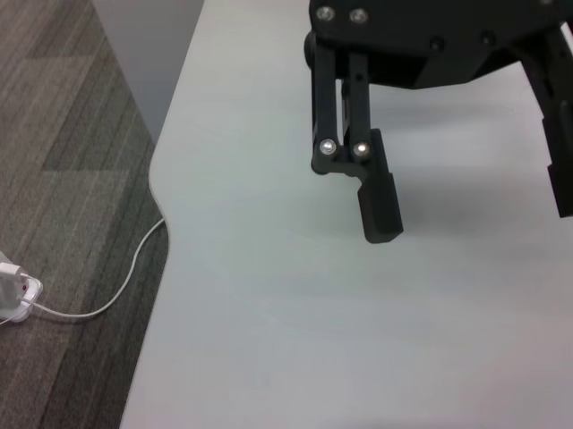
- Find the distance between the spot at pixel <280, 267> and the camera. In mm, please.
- 253 mm
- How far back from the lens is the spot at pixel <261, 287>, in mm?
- 247 mm
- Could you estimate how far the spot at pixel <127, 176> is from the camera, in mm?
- 1413 mm
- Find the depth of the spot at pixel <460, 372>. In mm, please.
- 214 mm
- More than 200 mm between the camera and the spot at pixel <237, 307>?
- yes
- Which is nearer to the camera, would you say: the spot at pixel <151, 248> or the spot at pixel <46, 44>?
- the spot at pixel <151, 248>
